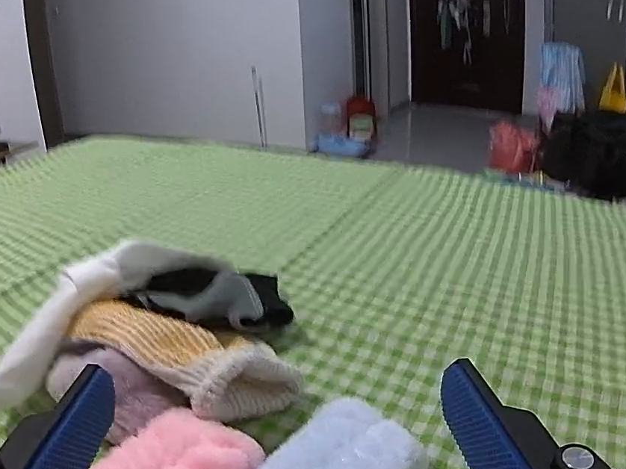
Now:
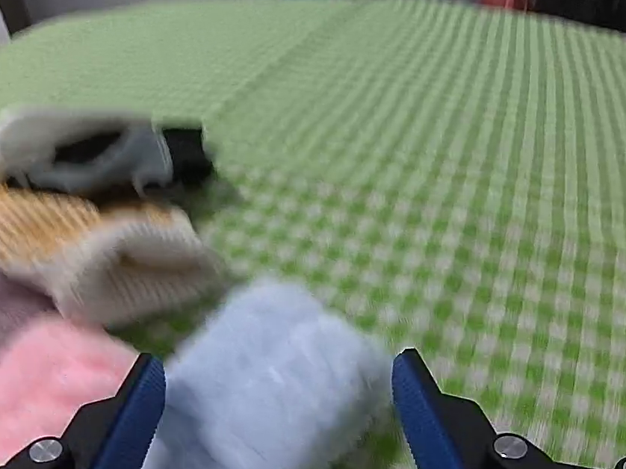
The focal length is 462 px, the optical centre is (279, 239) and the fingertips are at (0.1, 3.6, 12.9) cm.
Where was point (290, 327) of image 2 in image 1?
[365, 426]
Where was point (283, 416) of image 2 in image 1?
out of view
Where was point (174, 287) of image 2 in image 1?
[267, 399]
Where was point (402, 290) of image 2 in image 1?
[428, 413]
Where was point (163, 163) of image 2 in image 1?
[254, 304]
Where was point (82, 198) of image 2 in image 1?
[195, 322]
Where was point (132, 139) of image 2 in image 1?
[224, 279]
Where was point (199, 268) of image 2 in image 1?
[286, 386]
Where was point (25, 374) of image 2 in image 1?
[166, 446]
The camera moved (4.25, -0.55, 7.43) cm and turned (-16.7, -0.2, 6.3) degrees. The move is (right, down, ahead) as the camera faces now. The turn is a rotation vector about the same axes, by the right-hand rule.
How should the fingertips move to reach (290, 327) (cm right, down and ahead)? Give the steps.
Same point in image 1: (365, 426)
Lens distortion: too large to triangulate
Depth by eye ~ 13.5 cm
Right of the camera = (x - centre x) * depth / focal length = (290 - 279) * 13.5 / 462 = 0.3 cm
Down from the camera = (y - centre y) * depth / focal length = (327 - 239) * 13.5 / 462 = 2.6 cm
From the fingertips = (right, down, depth) - fingertips = (0.3, 2.6, 13.5) - (0.1, 3.6, 12.9) = (0.2, -1.0, 0.6) cm
Is that point where the fingertips would close? maybe
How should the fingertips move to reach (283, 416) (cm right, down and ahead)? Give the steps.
Same point in image 1: out of view, so can't triangulate
Depth by eye ~ 11.5 cm
Right of the camera ~ 0.1 cm
Down from the camera ~ 4.6 cm
From the fingertips = (right, down, depth) - fingertips = (0.1, 4.6, 11.5) - (0.1, 3.6, 12.9) = (0.0, 1.0, -1.4) cm
Is that point where the fingertips would close? yes
